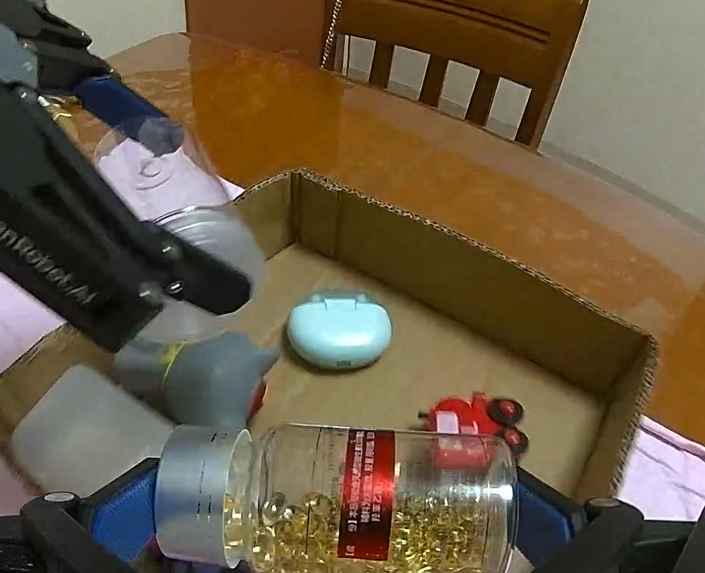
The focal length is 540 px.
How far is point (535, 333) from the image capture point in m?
0.313

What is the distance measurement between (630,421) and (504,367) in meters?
0.101

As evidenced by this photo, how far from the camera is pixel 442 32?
739 millimetres

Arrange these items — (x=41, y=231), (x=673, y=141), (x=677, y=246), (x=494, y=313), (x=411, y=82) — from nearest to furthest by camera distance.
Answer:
(x=41, y=231) < (x=494, y=313) < (x=677, y=246) < (x=673, y=141) < (x=411, y=82)

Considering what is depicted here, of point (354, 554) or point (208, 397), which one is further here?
point (208, 397)

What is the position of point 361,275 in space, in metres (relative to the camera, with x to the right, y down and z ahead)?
(0.006, -0.007, 0.367)

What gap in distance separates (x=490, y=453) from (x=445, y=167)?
0.409 metres

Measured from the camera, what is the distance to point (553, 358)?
1.030 feet

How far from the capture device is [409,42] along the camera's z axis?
0.771 m

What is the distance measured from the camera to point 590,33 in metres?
1.662

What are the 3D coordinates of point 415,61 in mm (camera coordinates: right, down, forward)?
(259, -922, 2102)

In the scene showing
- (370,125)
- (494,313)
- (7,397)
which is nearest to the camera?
(7,397)

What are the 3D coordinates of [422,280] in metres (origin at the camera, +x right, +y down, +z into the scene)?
(0.044, -0.004, 0.342)

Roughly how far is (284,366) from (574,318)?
16.7 cm

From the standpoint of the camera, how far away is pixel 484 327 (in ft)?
1.098

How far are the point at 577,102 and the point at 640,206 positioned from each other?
159.0cm

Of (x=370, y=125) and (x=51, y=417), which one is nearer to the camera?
(x=51, y=417)

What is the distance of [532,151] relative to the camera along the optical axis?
0.544 m

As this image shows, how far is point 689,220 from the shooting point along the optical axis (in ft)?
5.956

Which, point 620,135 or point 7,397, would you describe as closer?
point 7,397

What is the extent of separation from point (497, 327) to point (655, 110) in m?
1.801

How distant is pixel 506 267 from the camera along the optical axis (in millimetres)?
301

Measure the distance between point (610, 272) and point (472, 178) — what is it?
15.2 cm
